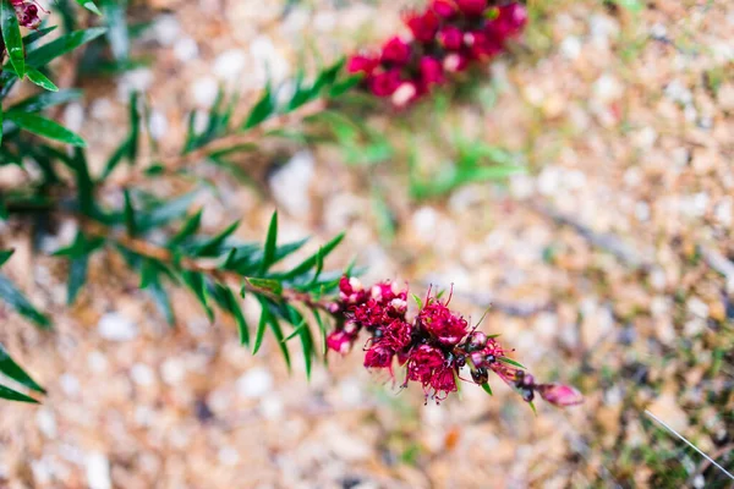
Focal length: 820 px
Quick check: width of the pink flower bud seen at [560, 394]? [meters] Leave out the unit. 0.006
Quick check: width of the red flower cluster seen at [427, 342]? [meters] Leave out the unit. 0.029
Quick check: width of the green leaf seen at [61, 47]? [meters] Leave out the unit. 0.005
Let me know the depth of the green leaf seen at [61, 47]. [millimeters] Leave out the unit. 272
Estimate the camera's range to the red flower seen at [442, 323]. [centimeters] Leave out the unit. 24.4
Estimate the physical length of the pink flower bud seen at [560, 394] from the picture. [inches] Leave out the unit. 0.5
